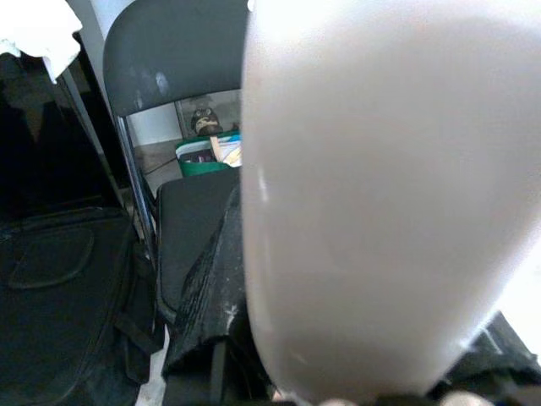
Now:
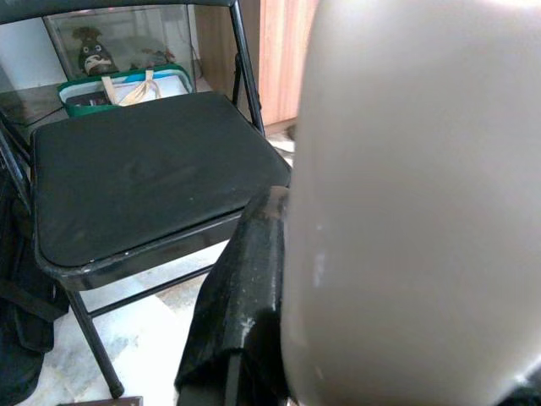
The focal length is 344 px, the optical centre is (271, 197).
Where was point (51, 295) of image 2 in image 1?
[151, 330]
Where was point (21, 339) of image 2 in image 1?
[126, 368]
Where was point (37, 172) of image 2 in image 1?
[161, 225]
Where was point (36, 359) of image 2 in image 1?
[134, 389]
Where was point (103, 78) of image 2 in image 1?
[211, 138]
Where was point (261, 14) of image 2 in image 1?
hidden
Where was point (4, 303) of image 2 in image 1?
[119, 333]
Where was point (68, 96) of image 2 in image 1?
[182, 152]
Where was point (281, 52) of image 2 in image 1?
hidden
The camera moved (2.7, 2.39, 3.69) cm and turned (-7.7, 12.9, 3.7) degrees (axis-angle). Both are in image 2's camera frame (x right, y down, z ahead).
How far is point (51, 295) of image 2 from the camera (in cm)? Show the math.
In image 1: (151, 330)
Lens distortion: small
With the camera's turn undone = (151, 330) rotated by (7.7, -12.9, -3.7) degrees = (72, 301)
Parallax in x = 72 − 51 = 21 px
Pixels from centre = 72 − 271 = -199 px
Depth = (focal length × move right − pixels from centre × move ahead) / parallax = (344 × 2.7 − (-199) × 3.69) / 21 = (928.8 − (-734.31)) / 21 = 1663.11 / 21 = 79.2 cm
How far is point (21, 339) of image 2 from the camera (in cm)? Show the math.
In image 1: (126, 368)
Lens distortion: small
With the camera's turn undone = (126, 368) rotated by (7.7, -12.9, -3.7) degrees = (48, 343)
Parallax in x = 48 − 21 = 27 px
Pixels from centre = 48 − 271 = -223 px
Depth = (focal length × move right − pixels from centre × move ahead) / parallax = (344 × 2.7 − (-223) × 3.69) / 27 = (928.8 − (-822.87)) / 27 = 1751.67 / 27 = 64.9 cm
